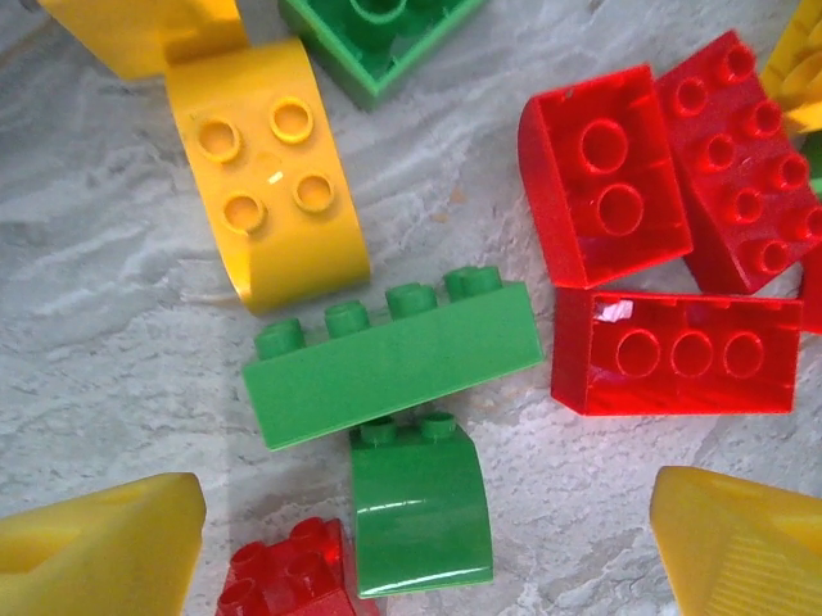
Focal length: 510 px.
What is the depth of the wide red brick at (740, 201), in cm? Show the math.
Physical span ≈ 6.1 cm
Edges: (675, 68), (777, 275)
Apparent span = √((777 - 675)² + (275 - 68)²) = 231 px
Depth = focal length · physical span / apparent span = 510 · 6.1 / 231 = 13.5 cm
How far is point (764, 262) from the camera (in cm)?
13.4
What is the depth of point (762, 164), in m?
0.133
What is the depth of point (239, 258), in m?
0.112
